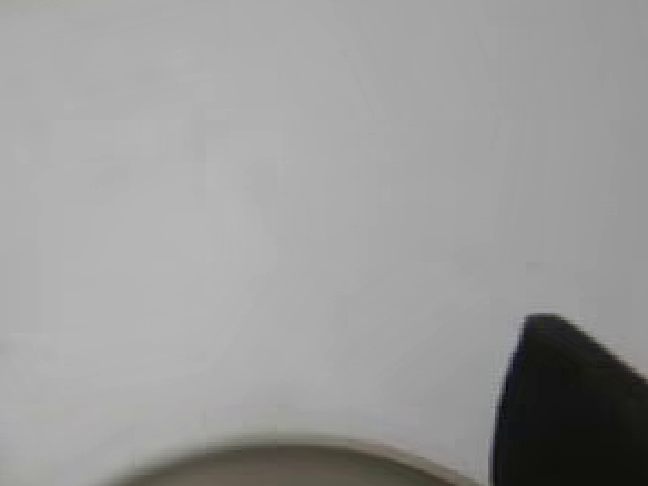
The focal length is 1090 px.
the spot at pixel [644, 134] distance from viewpoint: 30 cm
the spot at pixel [41, 322] depth estimate: 30 cm
lens-to-spot at pixel [207, 442] distance: 30 cm
lens-to-spot at pixel [134, 451] distance: 29 cm
dist the spot at pixel [207, 442] to the spot at pixel [327, 398]: 3 cm
